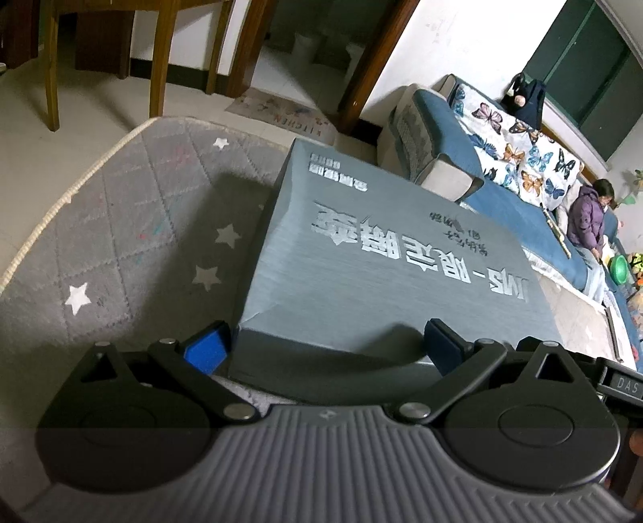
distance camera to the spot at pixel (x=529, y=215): 1386 mm
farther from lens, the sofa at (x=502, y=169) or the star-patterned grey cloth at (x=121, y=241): The sofa
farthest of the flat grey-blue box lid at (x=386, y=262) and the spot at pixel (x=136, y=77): The spot at pixel (x=136, y=77)
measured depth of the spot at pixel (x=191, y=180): 240 mm
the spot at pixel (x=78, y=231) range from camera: 167 mm
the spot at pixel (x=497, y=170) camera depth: 1403 mm
